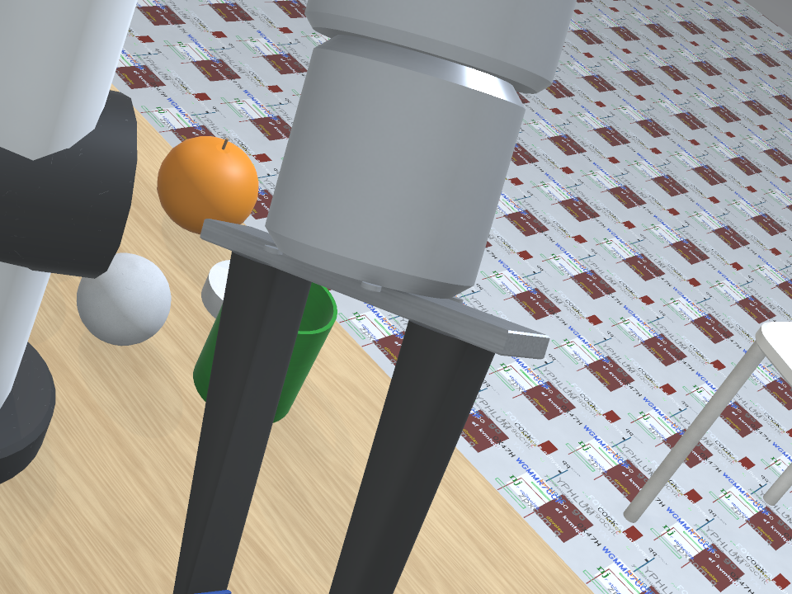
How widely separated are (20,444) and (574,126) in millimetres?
2867

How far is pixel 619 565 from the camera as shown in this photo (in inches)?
88.07

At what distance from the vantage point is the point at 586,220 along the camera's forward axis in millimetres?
3142

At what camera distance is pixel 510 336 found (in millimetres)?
298

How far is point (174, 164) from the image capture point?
1056 millimetres

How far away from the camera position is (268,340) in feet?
1.148

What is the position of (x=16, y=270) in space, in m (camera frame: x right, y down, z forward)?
(-0.211, -0.015, 0.728)

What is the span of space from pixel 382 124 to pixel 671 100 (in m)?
3.790

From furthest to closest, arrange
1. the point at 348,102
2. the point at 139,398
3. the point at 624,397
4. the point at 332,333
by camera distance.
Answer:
1. the point at 624,397
2. the point at 332,333
3. the point at 139,398
4. the point at 348,102

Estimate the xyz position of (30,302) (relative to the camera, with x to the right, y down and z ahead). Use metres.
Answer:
(-0.211, 0.003, 0.760)

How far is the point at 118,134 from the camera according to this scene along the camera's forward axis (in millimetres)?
709

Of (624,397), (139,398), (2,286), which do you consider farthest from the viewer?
(624,397)

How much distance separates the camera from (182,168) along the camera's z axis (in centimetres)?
105.1

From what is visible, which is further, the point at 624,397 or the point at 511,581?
the point at 624,397

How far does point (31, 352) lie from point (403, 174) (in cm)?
61.1

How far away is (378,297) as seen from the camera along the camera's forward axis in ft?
1.052

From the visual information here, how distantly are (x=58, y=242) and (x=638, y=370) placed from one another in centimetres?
214.7

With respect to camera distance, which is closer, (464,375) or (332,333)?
(464,375)

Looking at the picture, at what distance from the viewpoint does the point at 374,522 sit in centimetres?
31.5

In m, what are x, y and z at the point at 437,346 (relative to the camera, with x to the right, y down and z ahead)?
(0.010, 0.012, 0.306)

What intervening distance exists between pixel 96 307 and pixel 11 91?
28.0 centimetres

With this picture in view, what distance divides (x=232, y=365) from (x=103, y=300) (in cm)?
58.6

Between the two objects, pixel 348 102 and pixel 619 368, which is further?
pixel 619 368
